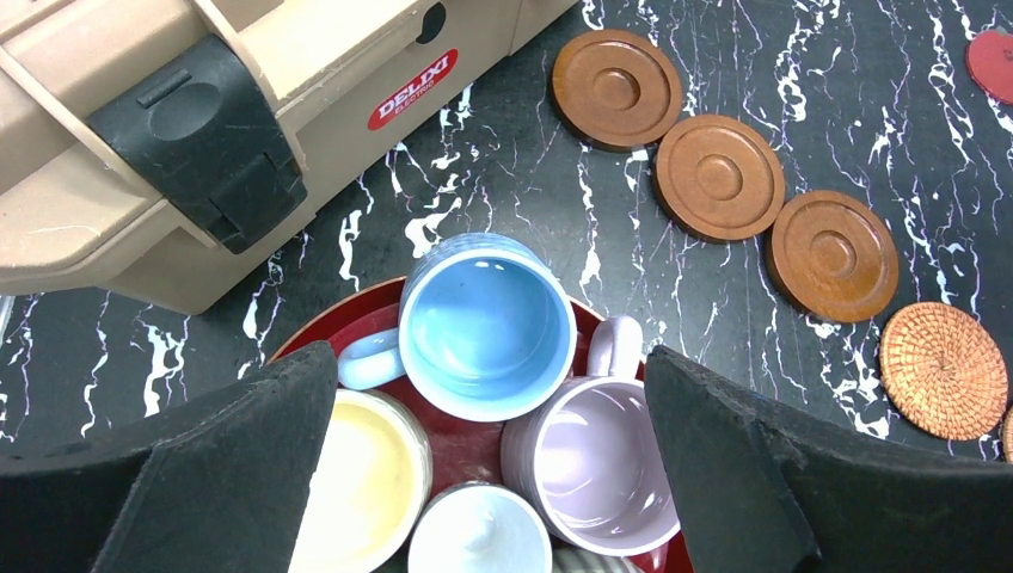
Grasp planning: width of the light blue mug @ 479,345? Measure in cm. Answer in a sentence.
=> The real-world width of the light blue mug @ 479,345 is close to 9.1 cm.
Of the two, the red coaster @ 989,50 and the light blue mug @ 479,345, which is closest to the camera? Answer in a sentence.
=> Between the red coaster @ 989,50 and the light blue mug @ 479,345, the one more in the foreground is the light blue mug.
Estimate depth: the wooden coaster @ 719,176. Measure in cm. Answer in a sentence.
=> From the lens, the wooden coaster @ 719,176 is about 41.4 cm away.
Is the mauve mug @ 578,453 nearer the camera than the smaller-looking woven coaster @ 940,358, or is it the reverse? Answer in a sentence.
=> From the camera's viewpoint, the closer of the mauve mug @ 578,453 and the smaller-looking woven coaster @ 940,358 is the mauve mug.
